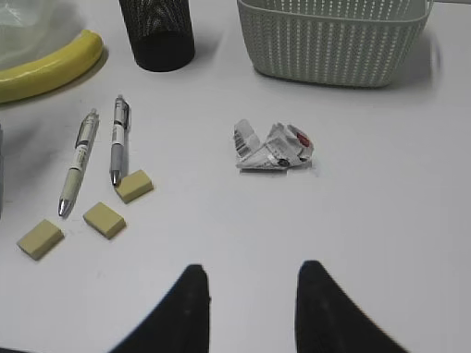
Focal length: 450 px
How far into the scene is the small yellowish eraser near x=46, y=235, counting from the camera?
about 386 mm
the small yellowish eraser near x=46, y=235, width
about 31 mm
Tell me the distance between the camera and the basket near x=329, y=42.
about 463 mm
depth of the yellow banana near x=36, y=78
about 496 mm
